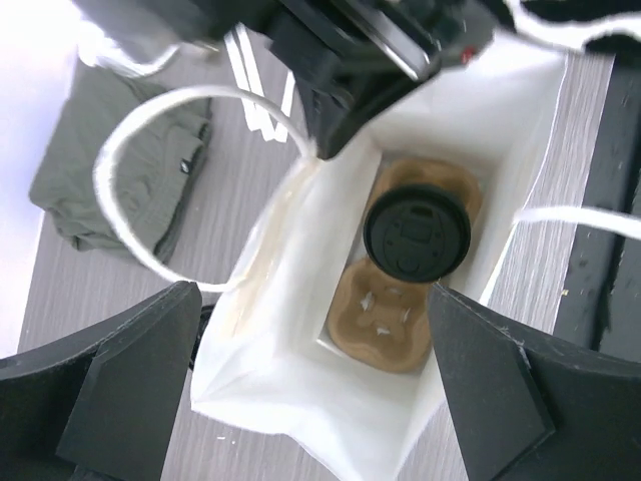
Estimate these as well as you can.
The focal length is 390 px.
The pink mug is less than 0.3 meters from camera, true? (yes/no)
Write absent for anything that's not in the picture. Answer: absent
What distance separates point (37, 329) from the camera? Reply in plain English. Answer: Around 0.589 meters.
Relative to the camera, is point (46, 245) nearer than point (243, 177)? (yes/no) Answer: no
Point (95, 194) vs the brown pulp carrier: is the first one nearer the camera? (yes/no)
Write absent for anything that's not in the picture. Answer: no
Give the pixel coordinates of a takeout coffee. Write absent for anything that's not in the picture. Answer: (417, 235)
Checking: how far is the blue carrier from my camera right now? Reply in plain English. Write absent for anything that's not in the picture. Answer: absent
